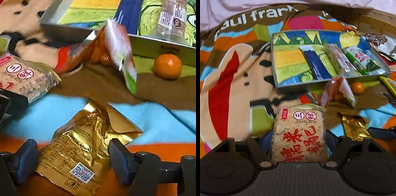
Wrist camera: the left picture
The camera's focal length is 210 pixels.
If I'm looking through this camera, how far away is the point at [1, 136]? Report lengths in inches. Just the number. 6.5
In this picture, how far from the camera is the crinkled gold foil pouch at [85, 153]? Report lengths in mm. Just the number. 127
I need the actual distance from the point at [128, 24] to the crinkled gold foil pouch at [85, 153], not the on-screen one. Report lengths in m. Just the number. 0.219
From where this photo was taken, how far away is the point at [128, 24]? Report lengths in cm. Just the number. 29.0
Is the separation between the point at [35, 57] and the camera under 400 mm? Yes.
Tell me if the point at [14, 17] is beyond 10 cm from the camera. Yes.
